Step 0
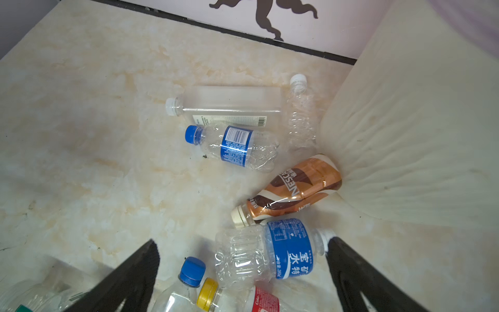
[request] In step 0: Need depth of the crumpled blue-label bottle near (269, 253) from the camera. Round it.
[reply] Seen from the camera, the crumpled blue-label bottle near (269, 253) lies at a depth of 21 centimetres.
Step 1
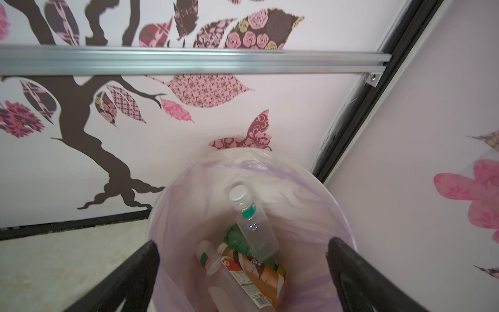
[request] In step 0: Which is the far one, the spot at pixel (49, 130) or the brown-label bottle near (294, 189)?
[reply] Of the spot at pixel (49, 130) and the brown-label bottle near (294, 189), the camera is farther from the spot at pixel (49, 130).
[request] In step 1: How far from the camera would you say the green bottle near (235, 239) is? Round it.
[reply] The z-distance from the camera to the green bottle near (235, 239) is 39 centimetres.
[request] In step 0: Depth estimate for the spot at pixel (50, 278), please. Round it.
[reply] The distance between the camera and the spot at pixel (50, 278) comes out to 26 centimetres.
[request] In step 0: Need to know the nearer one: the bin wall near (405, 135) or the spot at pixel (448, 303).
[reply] Of the bin wall near (405, 135) and the spot at pixel (448, 303), the one in front from the camera's view is the bin wall near (405, 135).
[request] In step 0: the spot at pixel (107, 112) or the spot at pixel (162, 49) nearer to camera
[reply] Weighing the spot at pixel (107, 112) against the spot at pixel (162, 49) for camera distance, the nearer is the spot at pixel (107, 112).
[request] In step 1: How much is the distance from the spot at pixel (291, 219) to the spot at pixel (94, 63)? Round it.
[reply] The straight-line distance between the spot at pixel (291, 219) and the spot at pixel (94, 63) is 41 centimetres.
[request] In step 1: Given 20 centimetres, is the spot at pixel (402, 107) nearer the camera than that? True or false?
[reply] false
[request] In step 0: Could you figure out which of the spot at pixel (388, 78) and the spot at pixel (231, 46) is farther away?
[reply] Between the spot at pixel (388, 78) and the spot at pixel (231, 46), the object deeper in the scene is the spot at pixel (231, 46).
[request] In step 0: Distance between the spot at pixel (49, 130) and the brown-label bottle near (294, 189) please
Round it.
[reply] distance from the spot at pixel (49, 130) to the brown-label bottle near (294, 189) is roughly 46 centimetres
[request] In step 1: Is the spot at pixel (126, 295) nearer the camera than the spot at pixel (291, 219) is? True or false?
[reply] true
